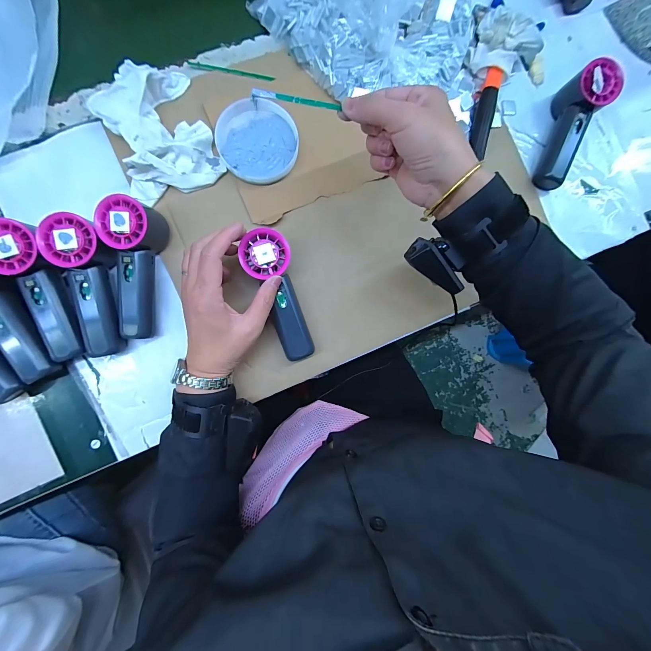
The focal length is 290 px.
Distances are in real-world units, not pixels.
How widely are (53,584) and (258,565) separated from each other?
45.4 centimetres

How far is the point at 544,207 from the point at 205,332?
0.48m

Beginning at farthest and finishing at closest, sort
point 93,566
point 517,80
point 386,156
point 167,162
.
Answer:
point 93,566 > point 517,80 > point 167,162 > point 386,156

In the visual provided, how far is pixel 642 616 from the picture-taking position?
137 millimetres

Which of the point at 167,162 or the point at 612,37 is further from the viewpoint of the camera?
the point at 612,37

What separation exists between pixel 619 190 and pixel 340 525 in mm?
596

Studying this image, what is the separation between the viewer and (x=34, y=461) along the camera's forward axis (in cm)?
34.3

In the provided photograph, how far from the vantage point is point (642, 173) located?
0.44 meters

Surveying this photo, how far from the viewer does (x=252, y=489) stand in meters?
0.40

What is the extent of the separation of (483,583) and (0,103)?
0.65 meters

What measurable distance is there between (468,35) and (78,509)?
0.95 metres

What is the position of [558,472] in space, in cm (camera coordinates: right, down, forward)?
(16.4, 10.3, 20.3)

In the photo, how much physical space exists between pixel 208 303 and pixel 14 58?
400mm

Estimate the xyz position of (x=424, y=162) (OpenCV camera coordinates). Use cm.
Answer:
(8.6, -14.2, 25.0)

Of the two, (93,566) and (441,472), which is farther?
(93,566)

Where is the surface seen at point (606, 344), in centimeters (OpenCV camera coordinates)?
(24.9, 1.7, 25.5)

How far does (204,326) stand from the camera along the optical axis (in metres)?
0.28

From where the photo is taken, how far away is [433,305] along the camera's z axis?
0.38 metres

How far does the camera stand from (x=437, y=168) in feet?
0.81

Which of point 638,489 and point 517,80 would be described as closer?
point 638,489

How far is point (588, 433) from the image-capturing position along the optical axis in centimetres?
22.3

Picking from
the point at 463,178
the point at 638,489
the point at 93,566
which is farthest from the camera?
the point at 93,566

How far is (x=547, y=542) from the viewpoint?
0.17 meters
